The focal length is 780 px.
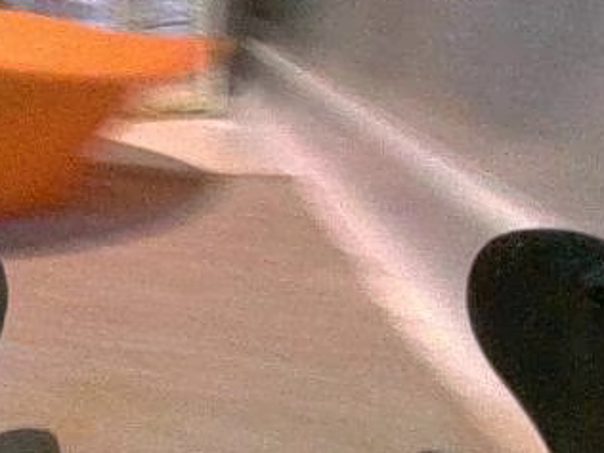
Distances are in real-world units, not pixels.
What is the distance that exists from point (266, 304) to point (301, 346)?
23 mm

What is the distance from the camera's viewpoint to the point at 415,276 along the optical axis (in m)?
0.229

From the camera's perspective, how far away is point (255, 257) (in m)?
0.238

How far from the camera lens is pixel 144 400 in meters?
0.150

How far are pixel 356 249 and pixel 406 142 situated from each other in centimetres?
4.9

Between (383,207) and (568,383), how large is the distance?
0.183m

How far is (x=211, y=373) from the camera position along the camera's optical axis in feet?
0.540

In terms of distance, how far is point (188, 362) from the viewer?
0.549 ft

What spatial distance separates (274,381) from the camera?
166mm

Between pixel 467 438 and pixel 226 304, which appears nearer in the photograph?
pixel 467 438

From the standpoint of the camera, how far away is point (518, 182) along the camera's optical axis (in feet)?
0.707

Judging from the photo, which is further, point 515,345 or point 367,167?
point 367,167

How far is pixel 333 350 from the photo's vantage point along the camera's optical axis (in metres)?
0.184

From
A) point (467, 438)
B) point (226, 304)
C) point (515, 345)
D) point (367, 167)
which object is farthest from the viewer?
point (367, 167)

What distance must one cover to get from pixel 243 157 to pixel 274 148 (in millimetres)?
26

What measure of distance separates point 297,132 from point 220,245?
164 millimetres

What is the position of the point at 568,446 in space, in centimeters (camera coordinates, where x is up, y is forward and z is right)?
(-2.4, 9.0, 2.9)

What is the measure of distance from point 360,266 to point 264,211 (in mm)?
55

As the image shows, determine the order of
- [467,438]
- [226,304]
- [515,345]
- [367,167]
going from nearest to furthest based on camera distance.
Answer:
[515,345] < [467,438] < [226,304] < [367,167]

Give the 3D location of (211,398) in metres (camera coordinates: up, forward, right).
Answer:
(-0.035, 0.155, -0.018)

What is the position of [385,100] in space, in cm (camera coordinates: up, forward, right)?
(5.2, 32.6, 3.3)

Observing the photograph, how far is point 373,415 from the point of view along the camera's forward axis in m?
0.160
